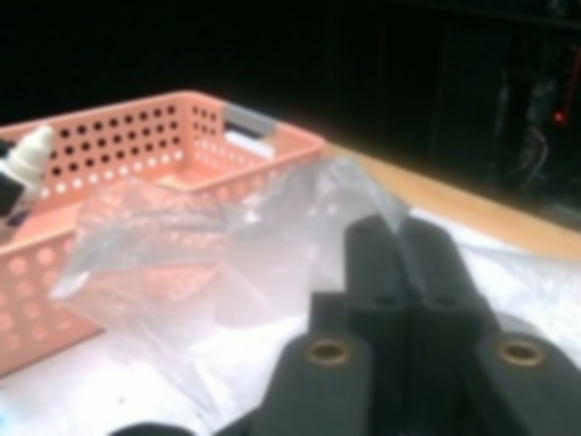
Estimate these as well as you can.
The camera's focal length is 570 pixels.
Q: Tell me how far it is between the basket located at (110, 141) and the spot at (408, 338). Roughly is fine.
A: Approximately 510mm.
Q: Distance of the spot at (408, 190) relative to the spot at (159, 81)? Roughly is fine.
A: roughly 872mm
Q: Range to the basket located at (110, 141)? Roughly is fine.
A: About 548mm.
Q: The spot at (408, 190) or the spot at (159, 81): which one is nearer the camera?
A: The nearer one is the spot at (408, 190).
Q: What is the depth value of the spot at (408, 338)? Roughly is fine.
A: It's 81mm away.
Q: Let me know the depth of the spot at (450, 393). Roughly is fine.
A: Roughly 78mm from the viewpoint.
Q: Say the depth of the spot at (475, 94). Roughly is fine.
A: Maybe 1694mm.
